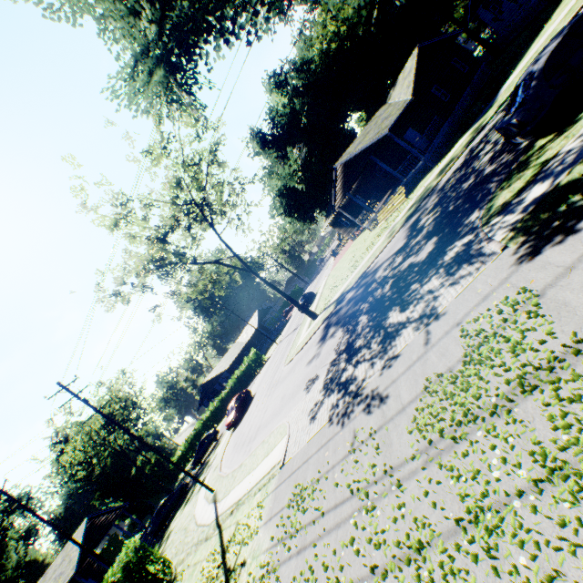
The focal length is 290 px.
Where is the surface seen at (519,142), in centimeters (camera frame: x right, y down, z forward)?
(705, -460, 901)

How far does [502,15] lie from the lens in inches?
1196

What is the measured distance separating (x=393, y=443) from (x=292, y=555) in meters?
3.65

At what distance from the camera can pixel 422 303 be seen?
885 centimetres

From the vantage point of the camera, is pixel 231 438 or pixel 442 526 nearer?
pixel 442 526

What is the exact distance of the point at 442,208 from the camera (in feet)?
44.0

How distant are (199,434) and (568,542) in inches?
2350

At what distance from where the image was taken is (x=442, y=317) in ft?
24.4

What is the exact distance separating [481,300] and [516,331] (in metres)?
1.62

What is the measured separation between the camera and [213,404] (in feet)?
167

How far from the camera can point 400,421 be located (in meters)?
6.28

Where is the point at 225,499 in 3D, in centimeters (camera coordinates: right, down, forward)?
(-332, 1047, 1466)

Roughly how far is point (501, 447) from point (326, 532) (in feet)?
13.9

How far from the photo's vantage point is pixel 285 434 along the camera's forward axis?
12539 millimetres

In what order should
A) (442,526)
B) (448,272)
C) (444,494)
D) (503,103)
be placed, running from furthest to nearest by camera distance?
(503,103) > (448,272) > (444,494) > (442,526)

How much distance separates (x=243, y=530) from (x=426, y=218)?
1549 centimetres

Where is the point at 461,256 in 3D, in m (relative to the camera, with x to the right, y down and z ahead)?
(4.95, -1.02, 8.49)

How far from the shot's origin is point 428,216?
14.7 meters

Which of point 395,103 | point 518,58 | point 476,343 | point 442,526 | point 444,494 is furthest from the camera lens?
point 395,103

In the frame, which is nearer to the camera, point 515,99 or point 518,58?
point 515,99

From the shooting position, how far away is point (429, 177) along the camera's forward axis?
21.3 metres

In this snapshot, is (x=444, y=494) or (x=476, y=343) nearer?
(x=444, y=494)

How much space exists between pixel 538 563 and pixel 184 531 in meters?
22.2
